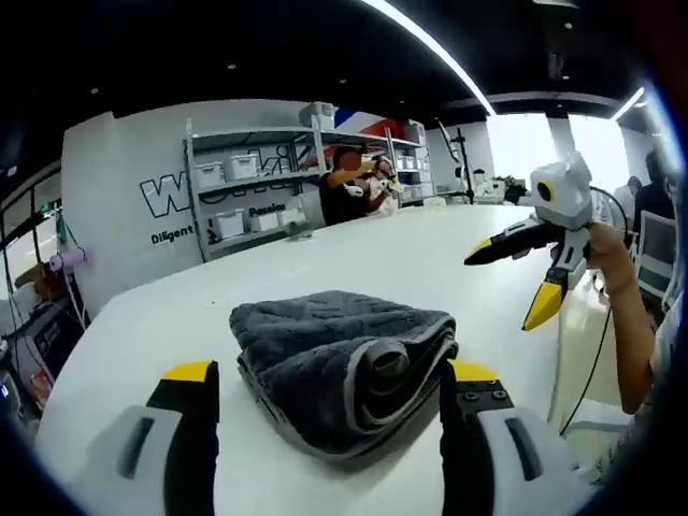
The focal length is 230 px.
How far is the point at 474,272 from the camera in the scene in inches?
15.63

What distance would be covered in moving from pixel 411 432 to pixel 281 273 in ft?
1.681

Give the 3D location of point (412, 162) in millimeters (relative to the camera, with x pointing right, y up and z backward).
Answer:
(1465, 1931, -4051)

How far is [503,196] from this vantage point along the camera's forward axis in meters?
2.572

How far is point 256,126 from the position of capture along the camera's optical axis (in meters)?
2.614

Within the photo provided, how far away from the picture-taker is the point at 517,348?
181 mm

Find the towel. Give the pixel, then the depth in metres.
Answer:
(342, 370), 0.110 metres

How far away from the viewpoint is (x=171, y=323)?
14.73 inches

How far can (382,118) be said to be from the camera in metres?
4.259

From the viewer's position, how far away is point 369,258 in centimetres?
59.6

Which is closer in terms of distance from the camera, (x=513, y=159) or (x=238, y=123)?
(x=238, y=123)

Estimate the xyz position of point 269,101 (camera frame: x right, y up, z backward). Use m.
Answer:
(-1.027, 2.359, -2.664)

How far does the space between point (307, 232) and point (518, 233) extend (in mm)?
950

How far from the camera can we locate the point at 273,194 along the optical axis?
292.9 cm

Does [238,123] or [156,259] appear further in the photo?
[238,123]

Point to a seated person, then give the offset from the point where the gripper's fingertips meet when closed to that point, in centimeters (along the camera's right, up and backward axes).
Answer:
(346, 194), offset (6.2, 52.6, -146.1)

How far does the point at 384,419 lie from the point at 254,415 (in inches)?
5.14

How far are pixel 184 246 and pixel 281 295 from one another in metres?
2.403

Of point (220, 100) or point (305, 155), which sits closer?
point (220, 100)
